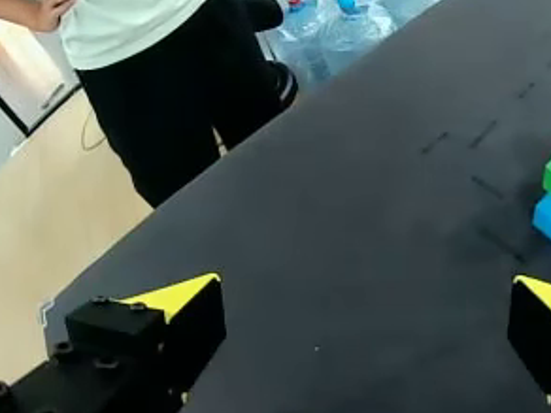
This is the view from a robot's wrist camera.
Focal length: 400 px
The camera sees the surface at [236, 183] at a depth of 46.2 cm.
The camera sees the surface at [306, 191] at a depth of 41.4 cm.
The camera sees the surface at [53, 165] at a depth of 241.5 cm.
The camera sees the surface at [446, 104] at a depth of 39.2 cm.
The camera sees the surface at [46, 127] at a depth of 287.4 cm.
